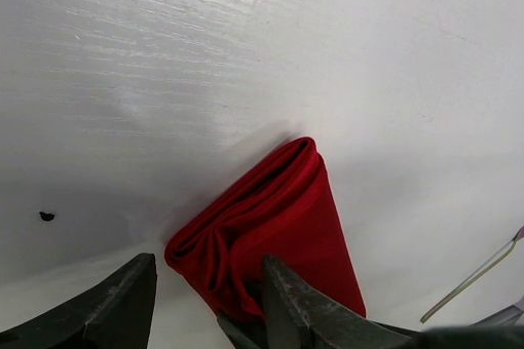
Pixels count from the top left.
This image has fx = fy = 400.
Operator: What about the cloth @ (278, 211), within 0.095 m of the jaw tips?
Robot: Yes
